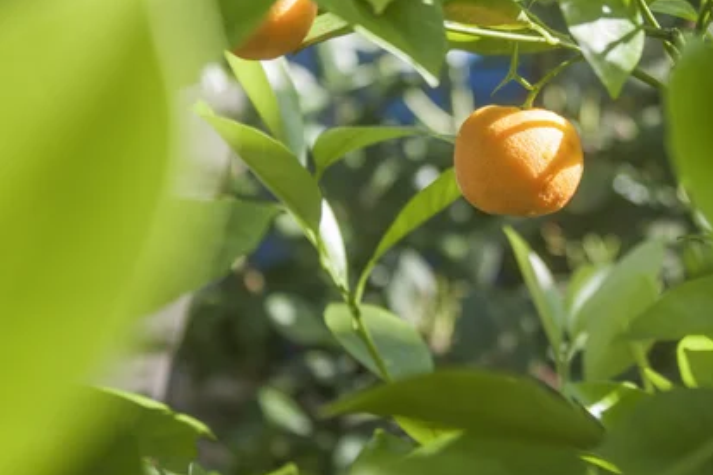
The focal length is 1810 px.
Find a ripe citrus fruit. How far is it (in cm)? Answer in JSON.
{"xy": [518, 161], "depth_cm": 65.8}
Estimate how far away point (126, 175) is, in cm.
34.3
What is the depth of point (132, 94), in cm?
34.4
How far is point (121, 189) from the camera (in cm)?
34.3
